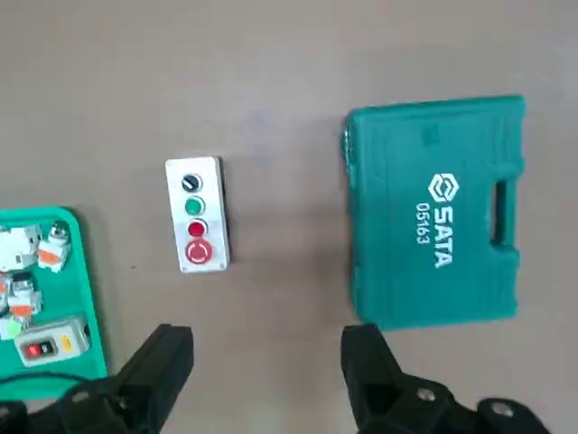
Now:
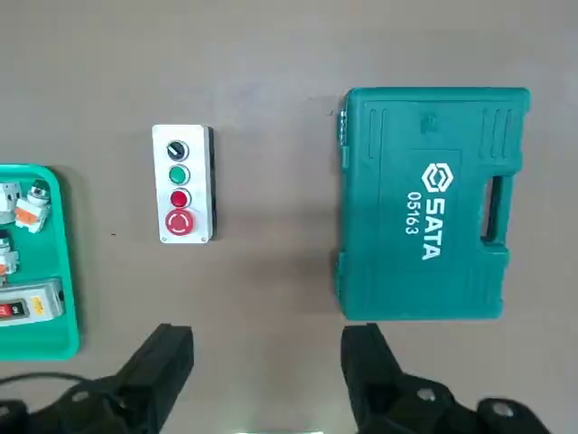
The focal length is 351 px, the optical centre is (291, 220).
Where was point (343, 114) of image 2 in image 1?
[347, 134]
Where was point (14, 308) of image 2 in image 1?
[44, 347]
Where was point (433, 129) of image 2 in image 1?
[435, 142]
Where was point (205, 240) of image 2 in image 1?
[224, 267]
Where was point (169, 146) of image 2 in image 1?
[183, 179]
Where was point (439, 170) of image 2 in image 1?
[444, 180]
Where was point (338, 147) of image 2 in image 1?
[344, 165]
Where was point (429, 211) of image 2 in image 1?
[438, 220]
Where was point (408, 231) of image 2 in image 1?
[419, 240]
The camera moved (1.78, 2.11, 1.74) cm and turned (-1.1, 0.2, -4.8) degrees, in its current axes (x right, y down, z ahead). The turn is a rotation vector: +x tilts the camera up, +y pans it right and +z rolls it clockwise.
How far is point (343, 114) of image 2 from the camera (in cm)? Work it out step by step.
In image 1: (347, 134)
Lens distortion: small
Corrected for the turn = (347, 134) rotated by (1.1, -0.2, 4.8) degrees = (353, 132)
Parallax in y = 132 - 114 = 18 px
Pixels from centre = 132 - 220 = -88 px
Depth = (focal length · move down - pixels from centre · move ahead) / parallax = (351 · 2.11 - (-88) · 1.74) / 18 = (740.61 - (-153.12)) / 18 = 893.73 / 18 = 49.7 cm
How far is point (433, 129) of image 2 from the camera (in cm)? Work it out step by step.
In image 1: (435, 142)
Lens distortion: small
Corrected for the turn = (435, 142) rotated by (1.1, -0.2, 4.8) degrees = (440, 147)
Parallax in y = 147 - 129 = 18 px
Pixels from centre = 147 - 220 = -73 px
Depth = (focal length · move down - pixels from centre · move ahead) / parallax = (351 · 2.11 - (-73) · 1.74) / 18 = (740.61 - (-127.02)) / 18 = 867.63 / 18 = 48.2 cm
